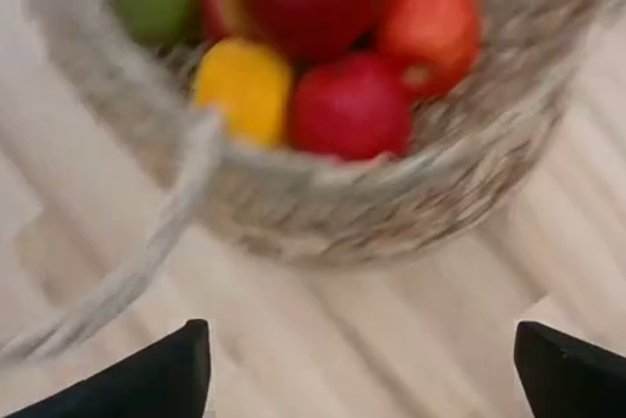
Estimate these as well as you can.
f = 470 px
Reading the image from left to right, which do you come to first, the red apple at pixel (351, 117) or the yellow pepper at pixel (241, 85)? The yellow pepper
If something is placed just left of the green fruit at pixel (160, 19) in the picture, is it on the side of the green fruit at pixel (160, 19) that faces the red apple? No
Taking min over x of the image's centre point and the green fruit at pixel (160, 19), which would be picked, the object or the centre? The object
